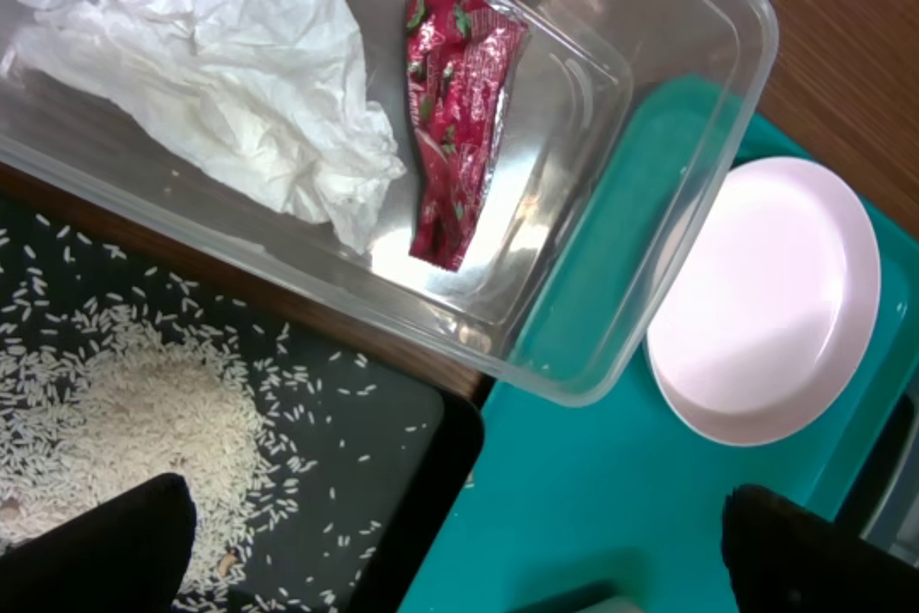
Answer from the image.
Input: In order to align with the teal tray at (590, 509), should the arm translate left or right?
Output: right
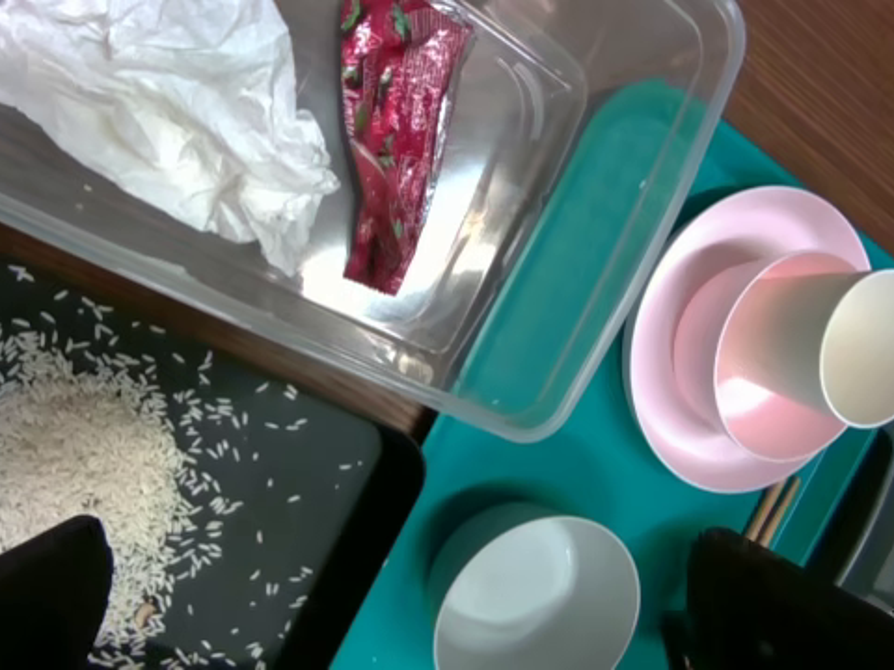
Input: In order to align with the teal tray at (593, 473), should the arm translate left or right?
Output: right
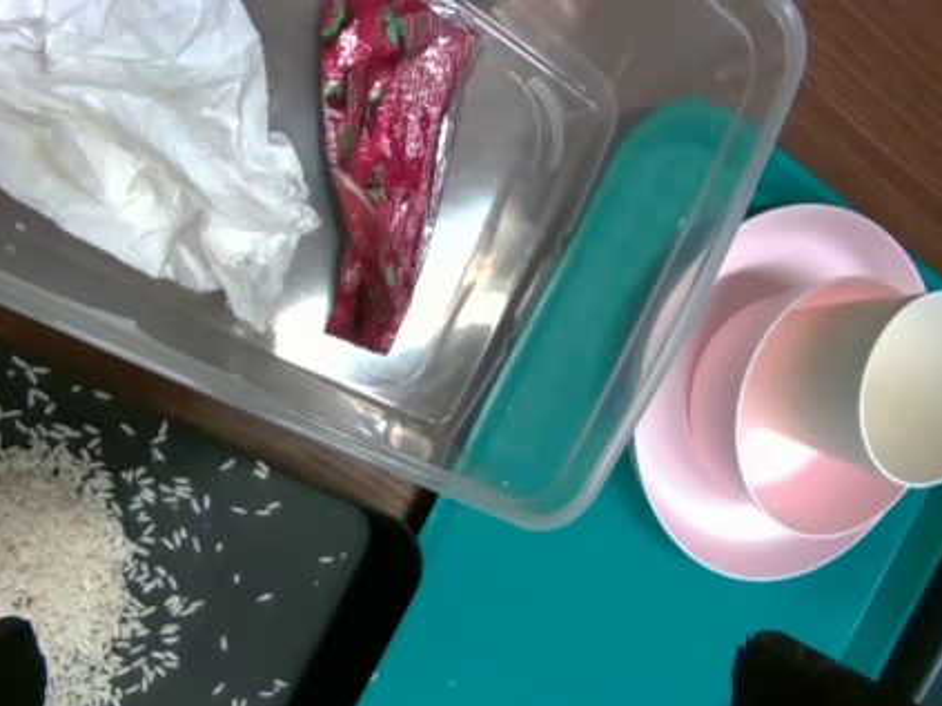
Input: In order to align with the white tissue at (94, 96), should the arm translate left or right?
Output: left
